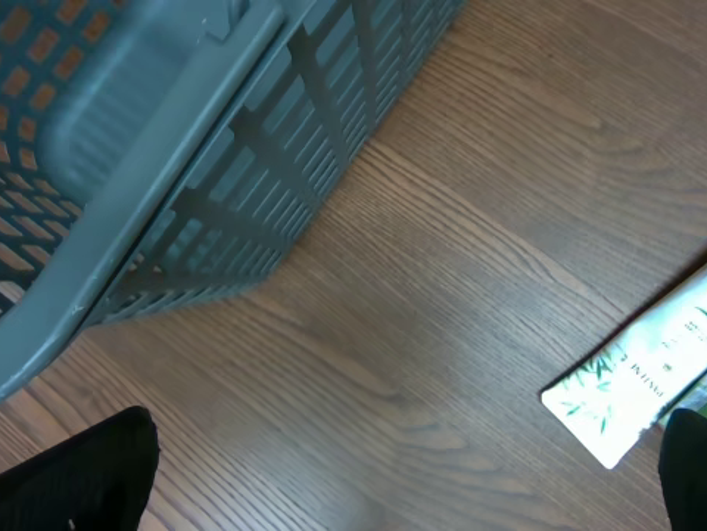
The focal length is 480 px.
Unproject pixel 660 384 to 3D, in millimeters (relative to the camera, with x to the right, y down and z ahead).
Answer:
(227, 88, 331)

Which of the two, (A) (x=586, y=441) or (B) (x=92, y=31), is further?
(B) (x=92, y=31)

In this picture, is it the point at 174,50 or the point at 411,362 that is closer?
the point at 411,362

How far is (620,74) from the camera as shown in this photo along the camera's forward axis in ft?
1.27

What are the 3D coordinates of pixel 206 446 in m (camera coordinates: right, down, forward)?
(-0.121, 0.150, 0.410)

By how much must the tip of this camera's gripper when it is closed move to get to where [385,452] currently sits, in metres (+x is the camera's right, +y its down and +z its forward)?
(0.018, 0.117, 0.291)

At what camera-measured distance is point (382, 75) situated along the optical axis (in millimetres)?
292

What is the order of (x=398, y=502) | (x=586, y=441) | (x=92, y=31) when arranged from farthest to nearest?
1. (x=92, y=31)
2. (x=398, y=502)
3. (x=586, y=441)

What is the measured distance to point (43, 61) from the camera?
0.40 m

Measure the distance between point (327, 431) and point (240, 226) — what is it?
0.703 feet

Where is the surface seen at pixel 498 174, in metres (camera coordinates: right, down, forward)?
(0.123, -0.076, 0.394)

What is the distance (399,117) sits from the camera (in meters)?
0.41

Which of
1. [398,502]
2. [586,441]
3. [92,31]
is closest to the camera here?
[586,441]

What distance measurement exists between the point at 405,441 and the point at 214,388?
16.6cm

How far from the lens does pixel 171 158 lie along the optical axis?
0.477 feet

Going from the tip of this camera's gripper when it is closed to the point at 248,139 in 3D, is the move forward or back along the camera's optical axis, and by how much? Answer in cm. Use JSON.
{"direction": "forward", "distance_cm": 9.6}

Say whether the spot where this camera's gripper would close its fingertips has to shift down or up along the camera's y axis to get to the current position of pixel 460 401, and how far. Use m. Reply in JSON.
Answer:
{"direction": "down", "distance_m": 0.076}

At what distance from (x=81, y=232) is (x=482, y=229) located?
30.8 cm

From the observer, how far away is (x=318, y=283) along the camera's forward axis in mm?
409

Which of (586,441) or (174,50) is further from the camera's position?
(174,50)

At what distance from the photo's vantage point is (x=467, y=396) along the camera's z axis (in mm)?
380

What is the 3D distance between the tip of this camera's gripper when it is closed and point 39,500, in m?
0.06

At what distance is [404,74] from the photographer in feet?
1.11

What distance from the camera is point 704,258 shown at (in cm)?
36.0

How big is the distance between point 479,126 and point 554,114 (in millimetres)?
64

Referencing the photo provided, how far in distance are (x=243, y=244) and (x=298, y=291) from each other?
0.14 metres

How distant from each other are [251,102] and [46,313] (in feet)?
0.30
